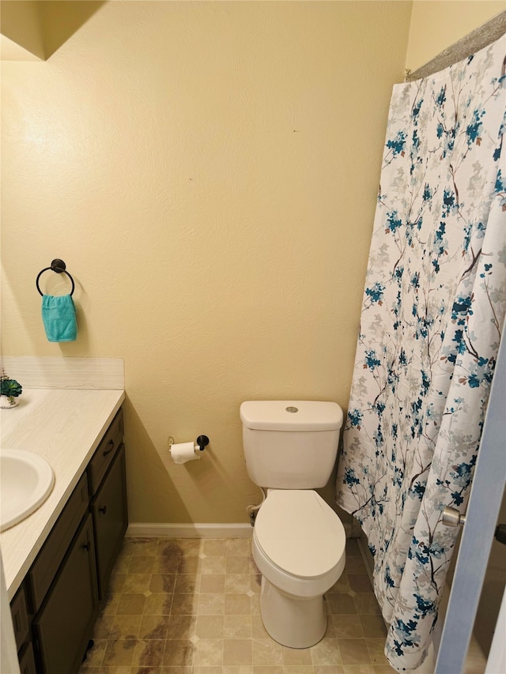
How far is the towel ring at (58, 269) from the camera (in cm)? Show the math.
Edges: (35, 281), (74, 281)
Physical size ≈ 16.0 cm
Apparent size = 74 − 35 = 39 px
Focal length ≈ 440 px
Distance = focal length × physical size ÷ apparent size = 440 × 16.0 ÷ 39 = 180.5 cm
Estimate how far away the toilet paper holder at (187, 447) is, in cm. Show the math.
Edges: (169, 449), (209, 442)
Physical size ≈ 18.9 cm
Apparent size = √((209 − 169)² + (449 − 442)²) = 41 px
Distance = focal length × physical size ÷ apparent size = 440 × 18.9 ÷ 41 = 202.8 cm
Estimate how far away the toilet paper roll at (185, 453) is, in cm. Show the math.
Edges: (169, 451), (200, 451)
Physical size ≈ 14.1 cm
Apparent size = 200 − 169 = 31 px
Distance = focal length × physical size ÷ apparent size = 440 × 14.1 ÷ 31 = 200.1 cm
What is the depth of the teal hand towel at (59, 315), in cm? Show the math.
Edges: (59, 295), (59, 343)
Physical size ≈ 19.4 cm
Apparent size = 343 − 295 = 48 px
Distance = focal length × physical size ÷ apparent size = 440 × 19.4 ÷ 48 = 177.8 cm
